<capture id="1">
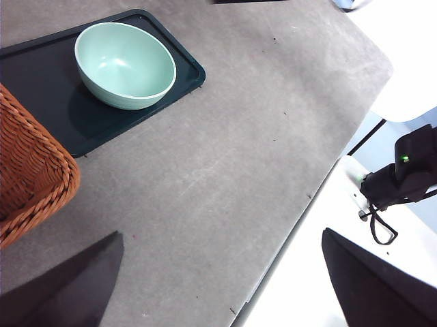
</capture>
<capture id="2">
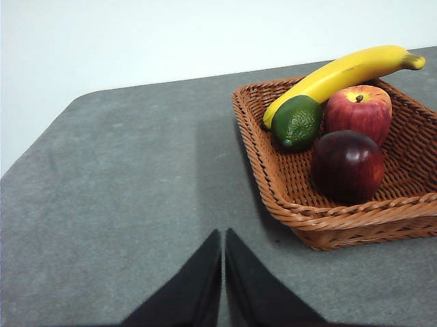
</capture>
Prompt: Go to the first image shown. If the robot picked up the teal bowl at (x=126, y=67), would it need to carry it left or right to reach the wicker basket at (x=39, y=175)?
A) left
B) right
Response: A

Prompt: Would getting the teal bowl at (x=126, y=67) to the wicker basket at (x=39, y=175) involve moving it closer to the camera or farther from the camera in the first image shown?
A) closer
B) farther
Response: A

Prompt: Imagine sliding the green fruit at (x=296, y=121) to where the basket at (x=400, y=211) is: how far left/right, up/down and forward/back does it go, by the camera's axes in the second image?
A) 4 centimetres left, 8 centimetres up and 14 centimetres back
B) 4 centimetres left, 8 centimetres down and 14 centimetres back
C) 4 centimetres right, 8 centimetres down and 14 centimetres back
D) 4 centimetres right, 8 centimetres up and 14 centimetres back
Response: C

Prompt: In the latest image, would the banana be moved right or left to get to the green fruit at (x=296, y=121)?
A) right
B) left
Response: B

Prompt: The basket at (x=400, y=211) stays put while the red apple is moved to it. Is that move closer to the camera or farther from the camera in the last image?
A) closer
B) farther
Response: A

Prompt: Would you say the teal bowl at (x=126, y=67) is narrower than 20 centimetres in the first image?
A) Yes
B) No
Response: A

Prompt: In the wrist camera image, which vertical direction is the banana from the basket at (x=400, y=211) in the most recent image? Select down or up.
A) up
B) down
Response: A

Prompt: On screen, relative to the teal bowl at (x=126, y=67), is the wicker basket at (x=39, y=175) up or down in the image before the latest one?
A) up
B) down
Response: B

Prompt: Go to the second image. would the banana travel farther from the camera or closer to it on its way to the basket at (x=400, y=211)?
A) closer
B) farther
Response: A

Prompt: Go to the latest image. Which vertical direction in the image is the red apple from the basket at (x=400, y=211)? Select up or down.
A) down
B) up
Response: B

